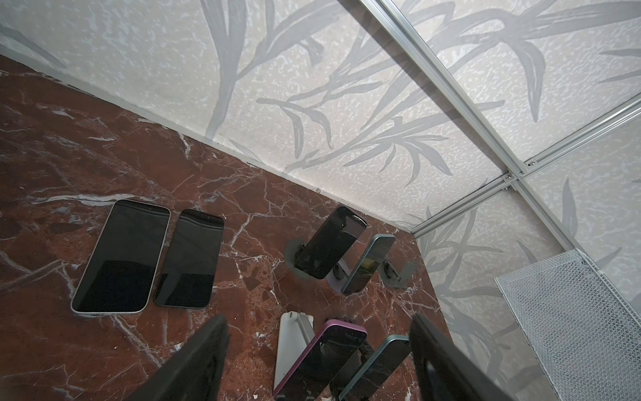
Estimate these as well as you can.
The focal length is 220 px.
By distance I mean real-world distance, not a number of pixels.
The direct distance between the point at (550, 304) and the point at (549, 59) works out to 541 mm.
The direct distance between the point at (524, 159) and the point at (568, 76) works out to 246 mm.
The direct distance between the point at (418, 105) and the point at (190, 106) works out to 508 mm.
Along the camera's viewing axis, the point at (568, 76) is 505 mm out.
The depth of the point at (418, 105) is 528 mm.
The distance from the camera to the point at (549, 59) is 473 mm.
The distance from the camera to the point at (524, 159) is 691 mm.
